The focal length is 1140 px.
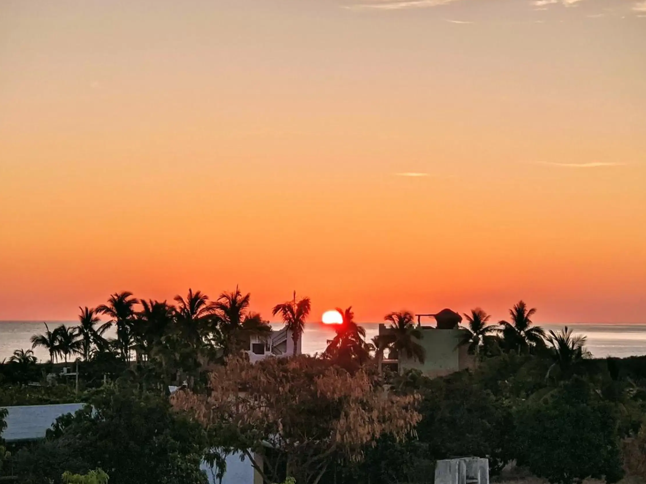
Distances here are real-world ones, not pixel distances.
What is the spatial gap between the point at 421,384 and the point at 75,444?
21.1m

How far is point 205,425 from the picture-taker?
40.4 m

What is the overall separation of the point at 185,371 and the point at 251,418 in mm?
36112

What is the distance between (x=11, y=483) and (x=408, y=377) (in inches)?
973

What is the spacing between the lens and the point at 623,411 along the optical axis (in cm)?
5348

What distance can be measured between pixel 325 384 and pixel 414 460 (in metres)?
4.99

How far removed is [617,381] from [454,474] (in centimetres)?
3742

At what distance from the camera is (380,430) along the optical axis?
40.6 m

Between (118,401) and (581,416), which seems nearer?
(118,401)

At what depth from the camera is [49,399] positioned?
45.3 metres

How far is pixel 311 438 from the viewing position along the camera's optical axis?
4196cm

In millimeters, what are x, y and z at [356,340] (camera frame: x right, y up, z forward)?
(2226, -6648, 76881)

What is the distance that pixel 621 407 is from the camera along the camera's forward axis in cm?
5532

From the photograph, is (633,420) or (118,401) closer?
(118,401)

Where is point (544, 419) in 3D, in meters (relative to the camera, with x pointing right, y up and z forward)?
(8.90, -7.17, 45.93)

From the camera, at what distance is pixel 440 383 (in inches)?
1977

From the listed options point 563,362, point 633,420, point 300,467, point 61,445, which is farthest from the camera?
point 563,362

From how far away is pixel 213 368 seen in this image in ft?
171

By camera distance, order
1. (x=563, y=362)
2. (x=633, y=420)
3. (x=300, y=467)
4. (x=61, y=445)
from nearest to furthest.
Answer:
1. (x=61, y=445)
2. (x=300, y=467)
3. (x=633, y=420)
4. (x=563, y=362)

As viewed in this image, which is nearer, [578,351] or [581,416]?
[581,416]

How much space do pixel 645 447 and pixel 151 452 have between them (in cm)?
2275

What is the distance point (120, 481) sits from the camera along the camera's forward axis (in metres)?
35.7

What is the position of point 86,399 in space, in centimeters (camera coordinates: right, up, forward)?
(-847, -564, 4082)
